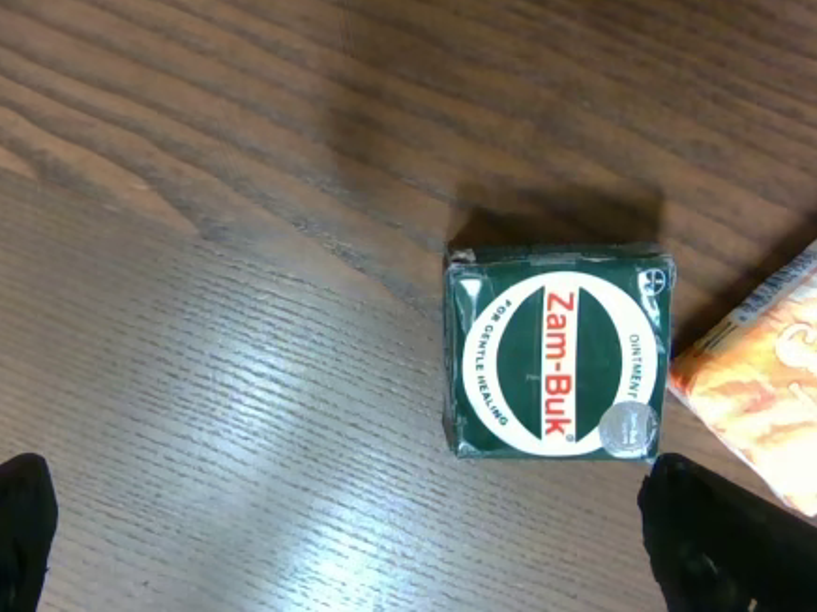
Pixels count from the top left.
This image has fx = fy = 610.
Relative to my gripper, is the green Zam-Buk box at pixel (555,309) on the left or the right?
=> Looks like right.
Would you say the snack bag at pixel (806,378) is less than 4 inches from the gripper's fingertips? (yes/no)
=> No.
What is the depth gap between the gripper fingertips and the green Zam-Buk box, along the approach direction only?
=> Still 3.1 inches.
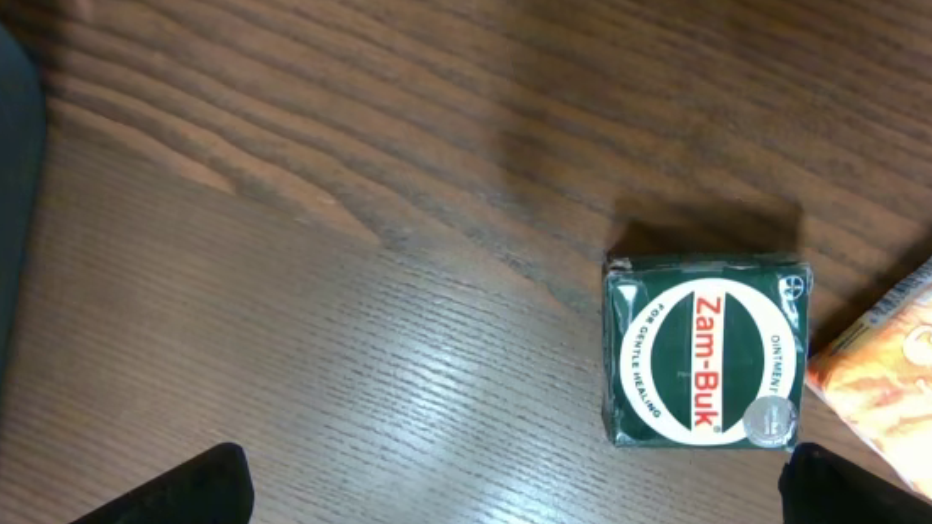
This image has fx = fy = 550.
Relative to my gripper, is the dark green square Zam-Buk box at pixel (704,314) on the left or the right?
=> Looks like right.
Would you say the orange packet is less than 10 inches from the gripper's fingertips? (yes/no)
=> Yes.
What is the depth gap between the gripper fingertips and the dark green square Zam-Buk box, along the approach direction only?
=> Still 3.1 inches.
